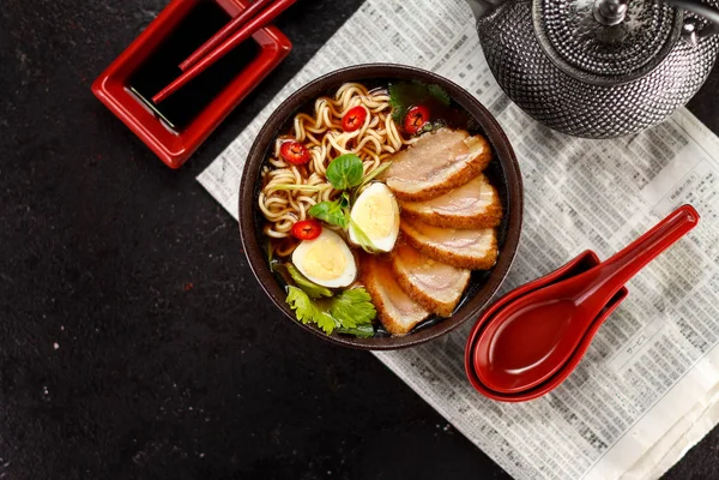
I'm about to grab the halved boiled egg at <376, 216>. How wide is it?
Roughly 30 mm
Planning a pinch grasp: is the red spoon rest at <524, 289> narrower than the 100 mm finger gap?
Yes
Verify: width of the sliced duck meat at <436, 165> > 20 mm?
Yes
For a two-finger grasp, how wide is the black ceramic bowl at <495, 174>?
Roughly 182 mm
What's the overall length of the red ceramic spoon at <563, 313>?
Roughly 187 mm
